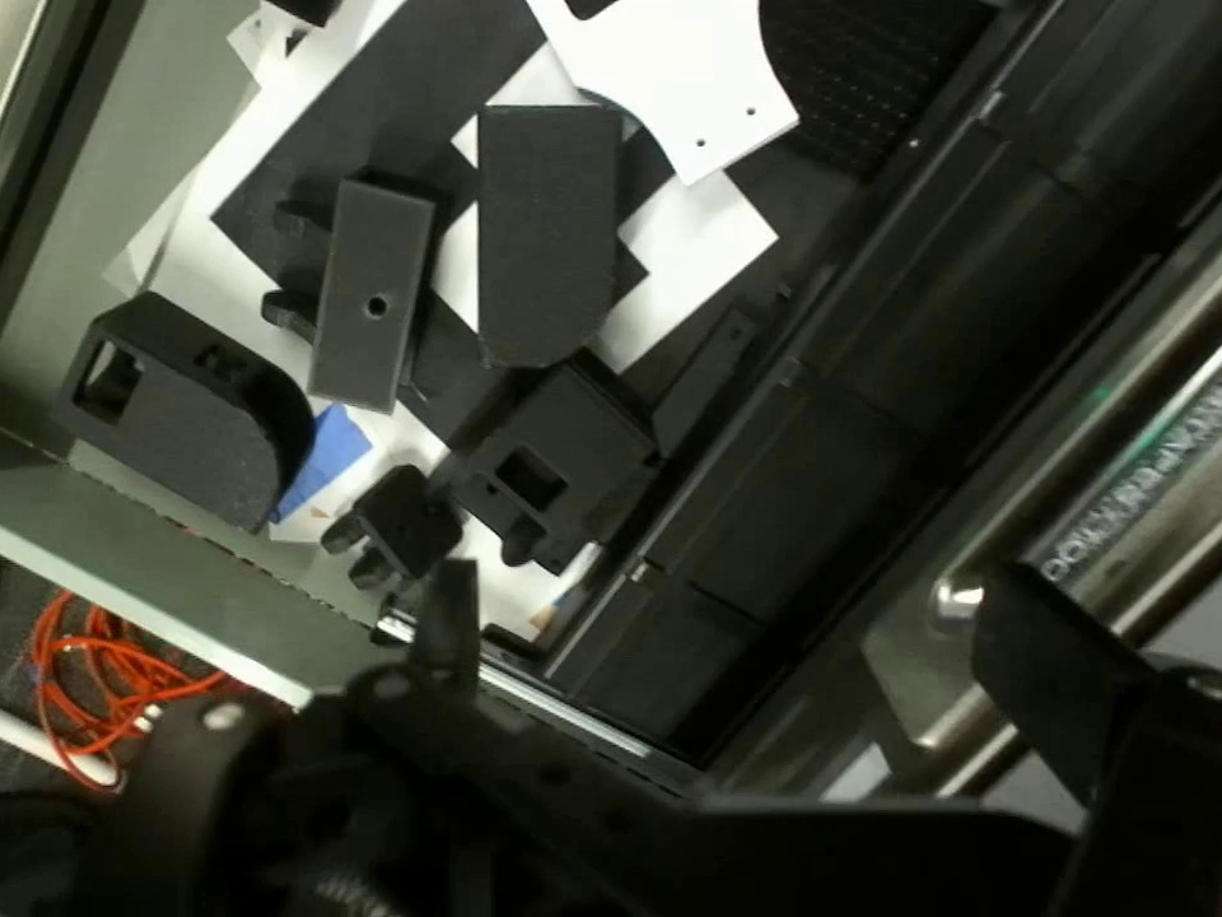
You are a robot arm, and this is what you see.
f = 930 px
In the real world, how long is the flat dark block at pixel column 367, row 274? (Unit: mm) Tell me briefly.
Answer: 75 millimetres, roughly.
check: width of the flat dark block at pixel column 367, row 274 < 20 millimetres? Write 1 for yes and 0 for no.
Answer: 0
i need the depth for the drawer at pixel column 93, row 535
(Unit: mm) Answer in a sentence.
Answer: I'd say 351 millimetres.
